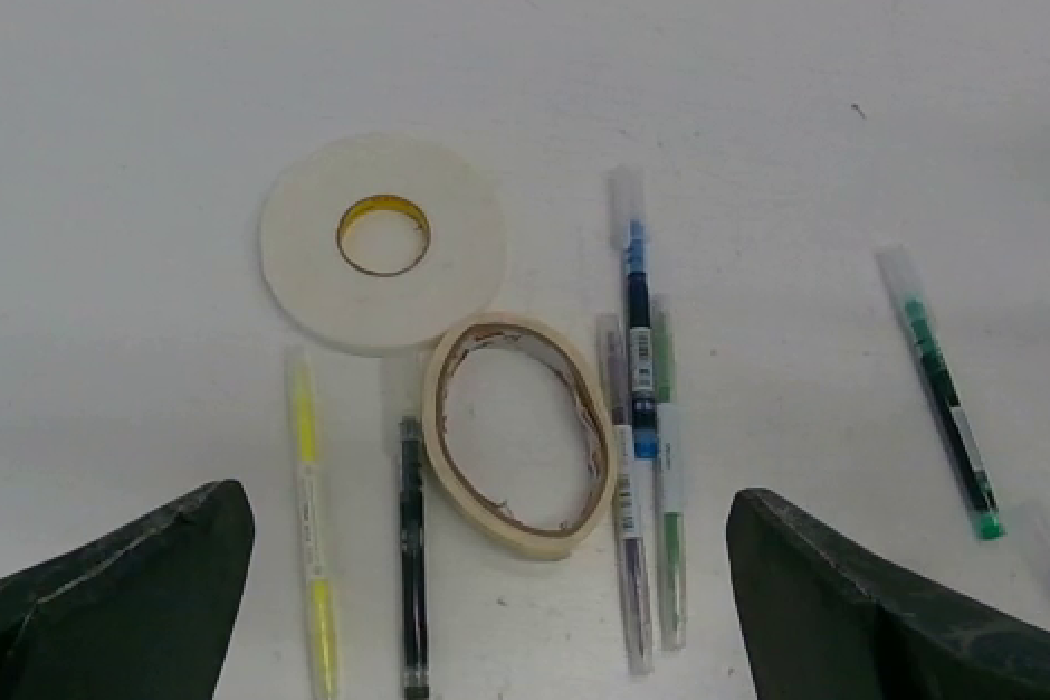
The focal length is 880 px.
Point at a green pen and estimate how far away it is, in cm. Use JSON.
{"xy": [941, 396], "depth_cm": 39.1}
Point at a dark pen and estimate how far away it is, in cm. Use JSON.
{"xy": [416, 562], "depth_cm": 34.4}
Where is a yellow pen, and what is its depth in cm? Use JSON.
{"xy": [313, 540], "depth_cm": 34.5}
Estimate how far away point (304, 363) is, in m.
0.374
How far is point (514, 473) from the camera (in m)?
0.366
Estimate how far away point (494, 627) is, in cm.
34.4
